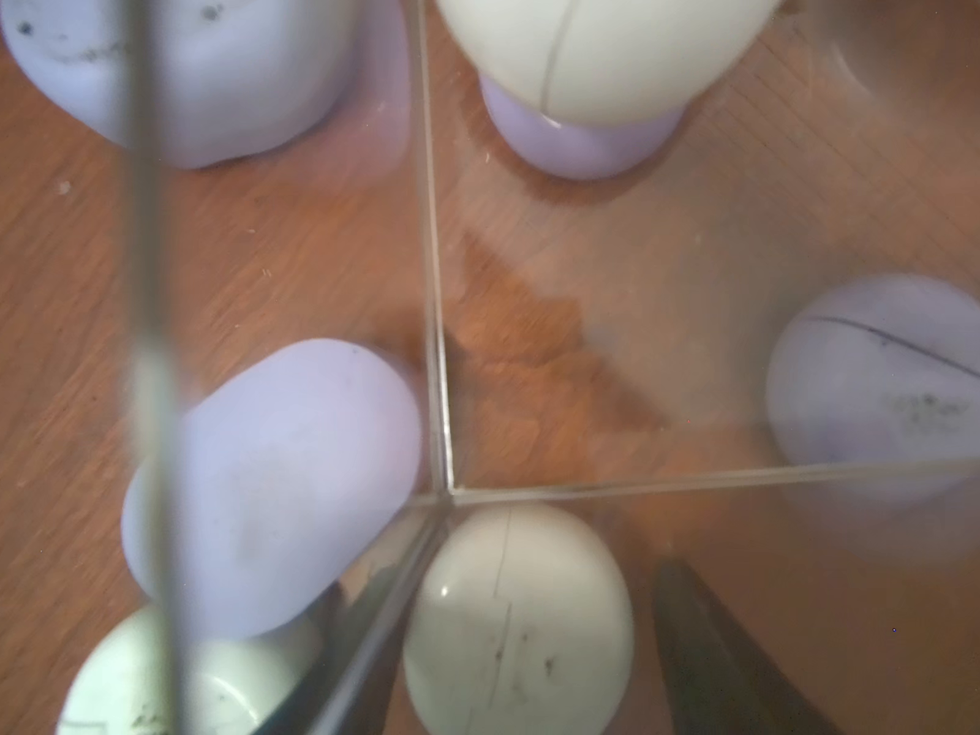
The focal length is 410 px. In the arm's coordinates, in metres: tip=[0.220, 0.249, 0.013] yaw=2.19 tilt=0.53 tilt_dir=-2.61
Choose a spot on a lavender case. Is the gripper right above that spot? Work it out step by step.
Lavender case: at (894, 387)
Spot straight below the gripper: (537, 596)
Gap right in the image ≈ 0.074 m
Gap up in the image ≈ 0.045 m
Image right, in the arm's axes = (cos(yaw), sin(yaw)) = (cos(2.19), sin(2.19)) = (-0.580, 0.814)
Image up, in the arm's axes = (-sin(yaw), cos(yaw)) = (-0.814, -0.580)
Move = gap right × image right + gap up × image up = 0.074 × (-0.580, 0.814) + 0.045 × (-0.814, -0.580) = (-0.080, 0.034) m
Goal = tip + move = (0.220, 0.249) + (-0.080, 0.034) = (0.140, 0.283) m
Length of the move = √((-0.080)² + 0.034²) = 0.087 m
Lined up (within 0.02 m)? 0.087 ≥ 0.02, so no
